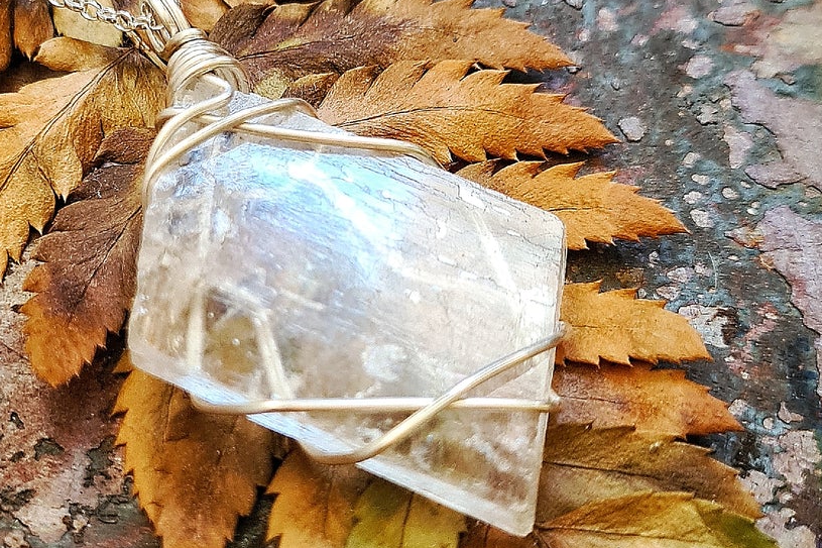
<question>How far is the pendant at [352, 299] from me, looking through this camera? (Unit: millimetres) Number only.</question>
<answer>77</answer>
